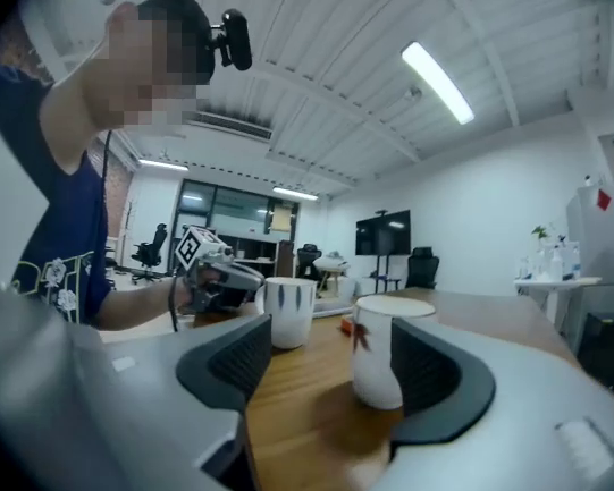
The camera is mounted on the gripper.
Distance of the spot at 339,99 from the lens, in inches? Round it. Roughly 69 in
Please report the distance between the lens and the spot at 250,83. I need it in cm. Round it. Roughly 164 cm
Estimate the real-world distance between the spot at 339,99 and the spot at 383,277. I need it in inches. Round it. Roughly 112 in
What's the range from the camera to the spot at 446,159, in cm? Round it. Roughly 205 cm
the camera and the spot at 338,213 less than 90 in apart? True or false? False
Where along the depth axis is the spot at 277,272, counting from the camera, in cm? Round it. Roughly 211 cm
